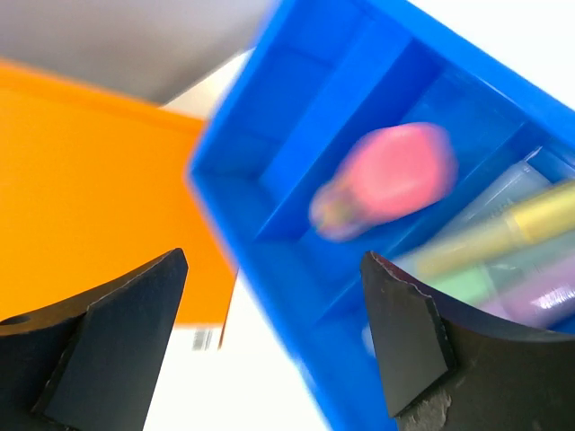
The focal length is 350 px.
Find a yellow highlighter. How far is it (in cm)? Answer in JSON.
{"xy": [540, 219], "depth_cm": 20.4}
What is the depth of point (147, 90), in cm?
47.6
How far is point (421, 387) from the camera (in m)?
0.084
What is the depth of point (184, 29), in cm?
36.8
